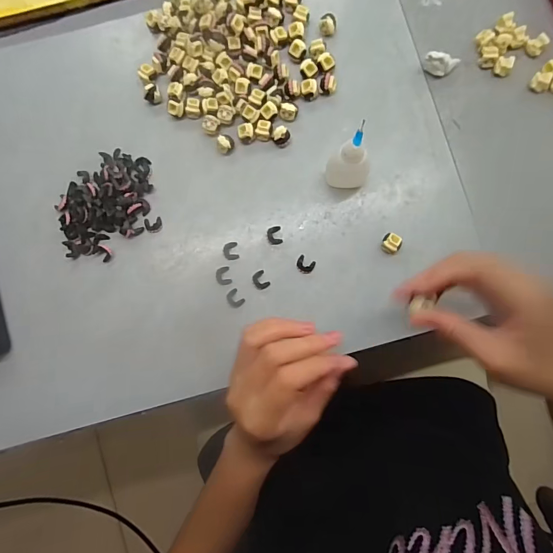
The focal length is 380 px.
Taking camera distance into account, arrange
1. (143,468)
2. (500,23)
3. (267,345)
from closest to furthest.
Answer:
(267,345), (500,23), (143,468)

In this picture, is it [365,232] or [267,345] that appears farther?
[365,232]

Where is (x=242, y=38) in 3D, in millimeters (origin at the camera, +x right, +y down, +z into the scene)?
(-32, -220, 355)

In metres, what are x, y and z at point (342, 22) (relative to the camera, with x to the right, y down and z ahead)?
(0.062, -0.241, 0.364)

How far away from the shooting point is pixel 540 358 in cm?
24.5

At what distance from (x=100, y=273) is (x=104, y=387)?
0.105 m

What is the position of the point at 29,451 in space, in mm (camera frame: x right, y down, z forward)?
(-659, 468, 1026)

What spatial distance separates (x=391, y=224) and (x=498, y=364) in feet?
0.480

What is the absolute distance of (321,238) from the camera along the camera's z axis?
349 millimetres

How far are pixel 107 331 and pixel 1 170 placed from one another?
7.41 inches

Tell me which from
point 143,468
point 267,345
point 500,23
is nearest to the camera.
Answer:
point 267,345

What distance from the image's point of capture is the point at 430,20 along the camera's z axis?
35.8cm

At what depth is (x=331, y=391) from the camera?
271 mm

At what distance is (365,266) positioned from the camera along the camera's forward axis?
13.44 inches

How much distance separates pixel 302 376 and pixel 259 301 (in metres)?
0.115

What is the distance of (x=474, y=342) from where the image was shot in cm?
25.3

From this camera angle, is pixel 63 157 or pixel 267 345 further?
pixel 63 157

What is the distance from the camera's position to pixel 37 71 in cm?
37.7

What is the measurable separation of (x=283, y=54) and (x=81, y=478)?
3.946 ft

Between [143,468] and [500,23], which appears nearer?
[500,23]

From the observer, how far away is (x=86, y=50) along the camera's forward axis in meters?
0.377

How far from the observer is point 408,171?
348 millimetres

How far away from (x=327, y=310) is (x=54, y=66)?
1.170 ft
